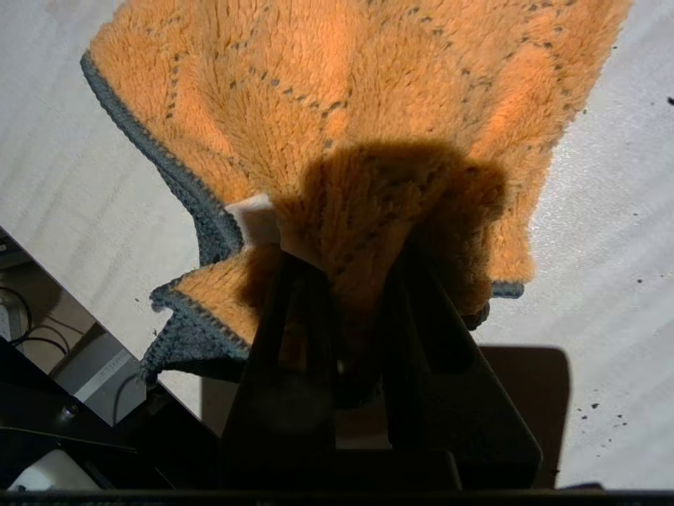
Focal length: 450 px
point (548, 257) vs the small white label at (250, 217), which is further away point (548, 257)
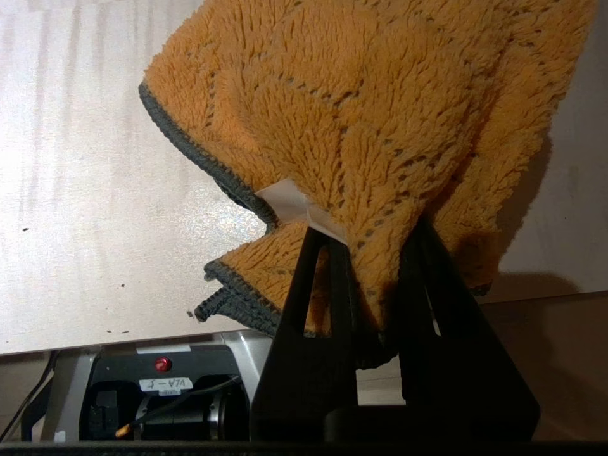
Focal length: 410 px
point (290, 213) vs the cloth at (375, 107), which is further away point (290, 213)
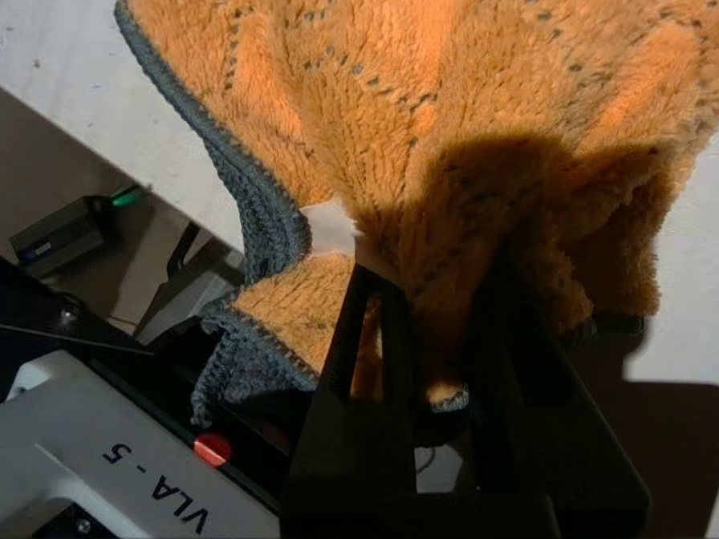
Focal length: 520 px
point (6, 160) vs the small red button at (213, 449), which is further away point (6, 160)
